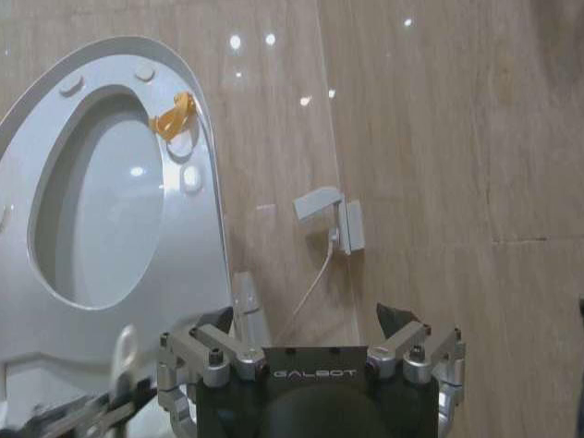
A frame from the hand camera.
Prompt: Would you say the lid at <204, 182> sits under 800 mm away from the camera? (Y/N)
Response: Y

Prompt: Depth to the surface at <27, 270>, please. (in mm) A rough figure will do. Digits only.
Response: 440

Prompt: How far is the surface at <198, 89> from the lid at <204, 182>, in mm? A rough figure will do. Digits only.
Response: 138

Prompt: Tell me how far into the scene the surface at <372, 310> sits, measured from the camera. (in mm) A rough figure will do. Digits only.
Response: 654

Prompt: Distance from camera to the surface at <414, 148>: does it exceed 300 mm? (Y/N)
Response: Y

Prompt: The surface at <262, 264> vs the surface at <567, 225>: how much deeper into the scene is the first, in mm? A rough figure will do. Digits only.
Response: 590

